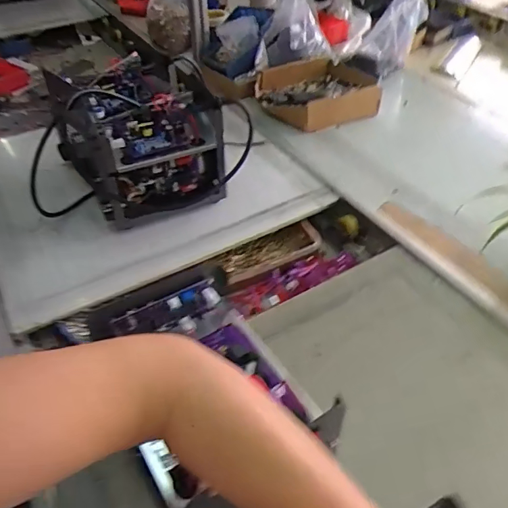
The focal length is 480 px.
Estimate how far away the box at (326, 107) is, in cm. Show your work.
Endpoints: (262, 108), (377, 80)
Physical span ≈ 29.1 cm
Span in pixels = sqrt((377 - 262)^2 + (108 - 80)^2) = 118 px
Distance from the camera = focal length * physical span / span in pixels = 480 * 29.1 / 118 = 118.4 cm
